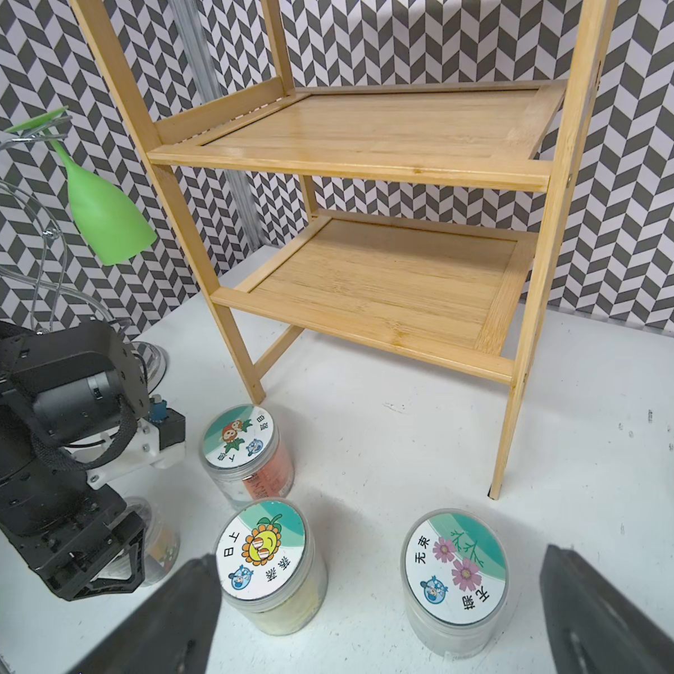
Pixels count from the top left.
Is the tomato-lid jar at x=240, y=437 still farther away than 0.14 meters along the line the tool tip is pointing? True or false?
True.
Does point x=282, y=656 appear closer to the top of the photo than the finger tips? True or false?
False.
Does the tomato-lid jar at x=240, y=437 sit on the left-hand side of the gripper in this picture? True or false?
True.
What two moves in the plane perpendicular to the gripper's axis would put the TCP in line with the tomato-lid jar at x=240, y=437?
Left 0.123 meters, down 0.158 meters.
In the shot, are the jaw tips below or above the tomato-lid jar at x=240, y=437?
Below.
